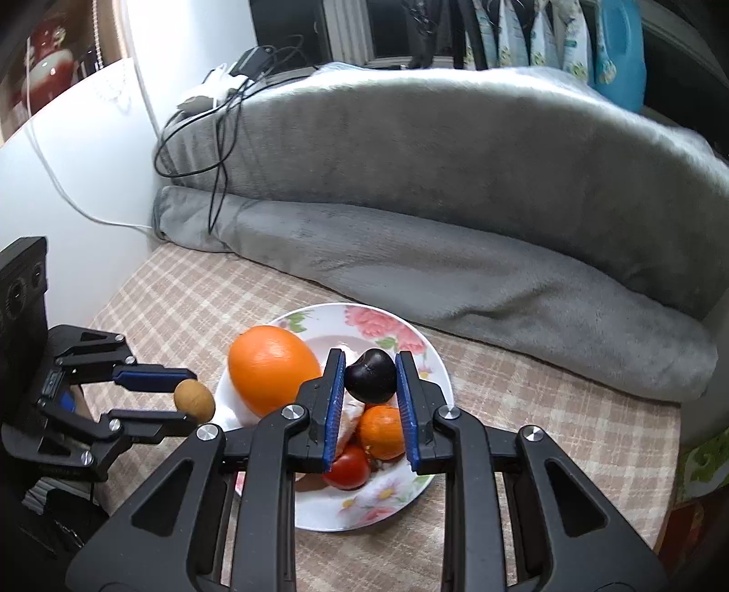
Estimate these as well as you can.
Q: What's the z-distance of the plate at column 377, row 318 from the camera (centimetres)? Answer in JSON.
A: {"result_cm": 22.7}
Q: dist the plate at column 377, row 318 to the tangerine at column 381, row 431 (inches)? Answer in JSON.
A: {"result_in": 3.8}
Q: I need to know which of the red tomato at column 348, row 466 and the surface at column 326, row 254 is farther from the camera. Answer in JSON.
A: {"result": "surface at column 326, row 254"}
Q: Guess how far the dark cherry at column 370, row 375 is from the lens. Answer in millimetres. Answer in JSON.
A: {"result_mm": 109}
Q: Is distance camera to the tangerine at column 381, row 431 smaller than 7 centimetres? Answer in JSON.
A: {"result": false}
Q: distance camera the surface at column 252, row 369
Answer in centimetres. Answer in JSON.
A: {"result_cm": 16.4}
